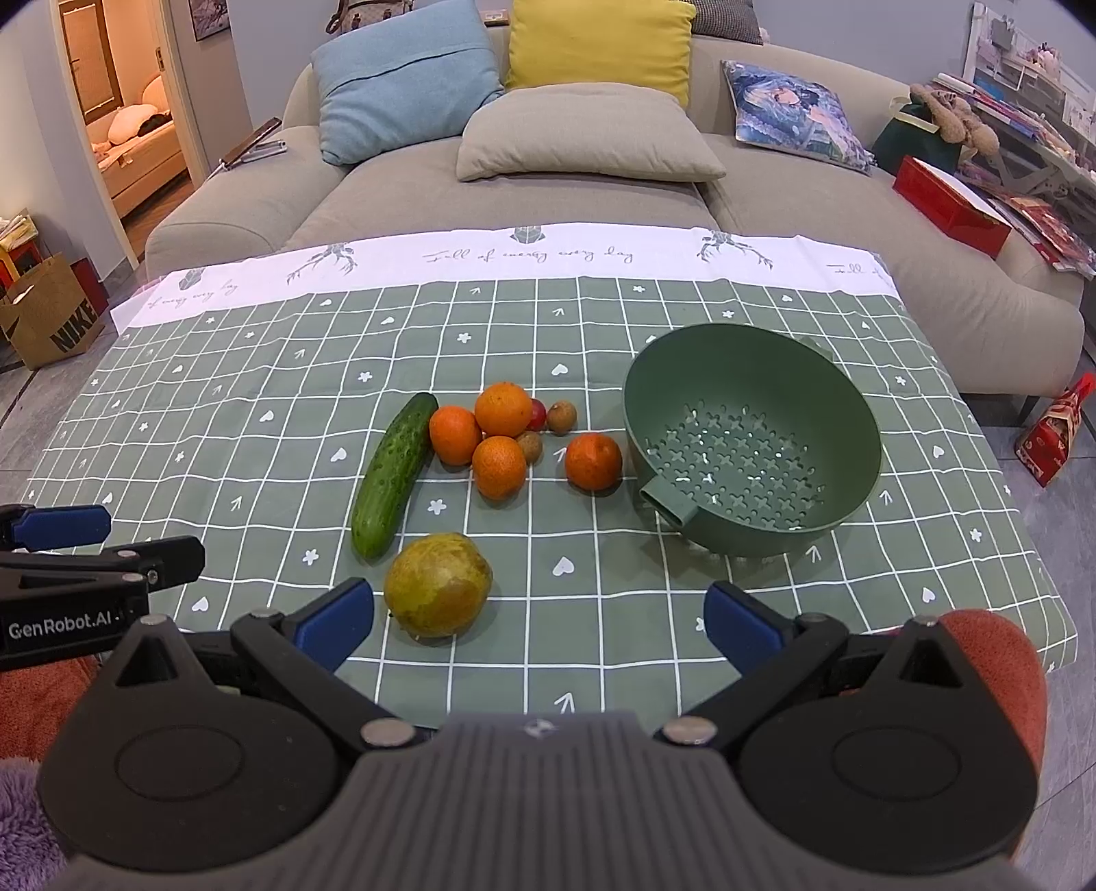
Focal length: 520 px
Identify which is larger in the physical world, the cucumber or the green colander.
The green colander
To be centred horizontally in the shot, must the green colander move to the right or to the left?
Left
is the large yellow-green fruit @ (439,580) left or right of the green colander in this picture?
Left
The cucumber is the destination. Which way should the green colander be pushed: left or right?
Left
